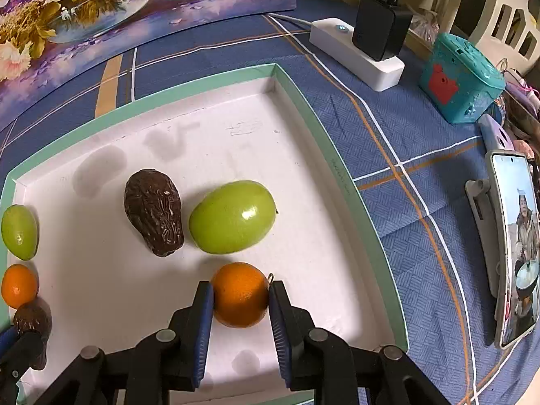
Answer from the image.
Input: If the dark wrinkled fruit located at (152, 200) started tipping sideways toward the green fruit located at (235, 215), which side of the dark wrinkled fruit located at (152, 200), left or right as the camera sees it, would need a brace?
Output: right
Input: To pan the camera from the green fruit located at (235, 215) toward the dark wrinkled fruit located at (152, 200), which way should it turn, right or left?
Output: left
